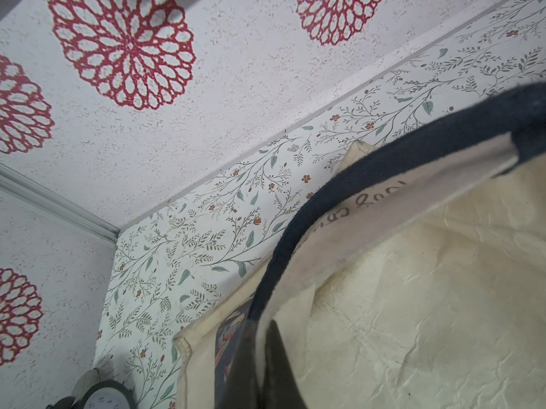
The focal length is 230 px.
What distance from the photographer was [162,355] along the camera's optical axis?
371 millimetres

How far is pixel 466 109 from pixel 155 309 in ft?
1.628

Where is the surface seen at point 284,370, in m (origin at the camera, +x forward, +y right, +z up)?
(0.067, 0.003, -0.045)

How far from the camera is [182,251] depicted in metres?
0.469

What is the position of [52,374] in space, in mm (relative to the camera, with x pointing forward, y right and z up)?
(413, -410, -299)

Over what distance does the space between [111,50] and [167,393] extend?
1.674 ft

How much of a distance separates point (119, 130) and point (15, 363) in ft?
1.389

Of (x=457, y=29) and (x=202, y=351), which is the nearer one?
(x=202, y=351)

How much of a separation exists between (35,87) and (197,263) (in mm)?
387

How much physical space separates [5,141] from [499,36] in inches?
35.32

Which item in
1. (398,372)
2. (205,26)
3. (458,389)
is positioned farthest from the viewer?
(205,26)

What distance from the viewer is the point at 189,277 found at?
0.428 metres

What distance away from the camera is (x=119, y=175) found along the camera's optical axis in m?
0.520

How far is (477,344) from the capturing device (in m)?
0.236

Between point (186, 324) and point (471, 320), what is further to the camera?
point (186, 324)

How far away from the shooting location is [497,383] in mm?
217

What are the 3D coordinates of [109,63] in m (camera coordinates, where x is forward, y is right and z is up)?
(0.371, -0.275, 0.221)

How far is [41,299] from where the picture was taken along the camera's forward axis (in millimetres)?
442

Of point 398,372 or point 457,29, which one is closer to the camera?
point 398,372

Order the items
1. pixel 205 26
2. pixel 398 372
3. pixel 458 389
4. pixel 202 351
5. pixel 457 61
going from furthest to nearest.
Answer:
pixel 457 61
pixel 205 26
pixel 202 351
pixel 398 372
pixel 458 389

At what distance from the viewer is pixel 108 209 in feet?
1.903

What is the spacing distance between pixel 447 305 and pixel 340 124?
32.9cm

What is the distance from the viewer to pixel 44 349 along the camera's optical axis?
417 mm
